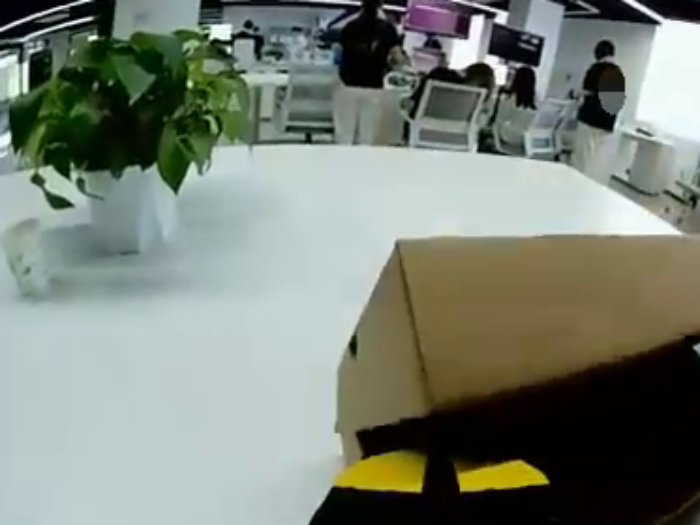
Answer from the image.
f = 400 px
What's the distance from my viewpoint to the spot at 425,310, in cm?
9.0 cm.
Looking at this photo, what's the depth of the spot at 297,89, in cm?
294.8 cm.
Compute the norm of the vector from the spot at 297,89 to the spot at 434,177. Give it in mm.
2471 mm.
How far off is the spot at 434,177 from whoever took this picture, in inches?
34.5 in.
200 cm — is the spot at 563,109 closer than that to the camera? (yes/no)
No.
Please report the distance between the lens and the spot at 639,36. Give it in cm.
405.0 cm.
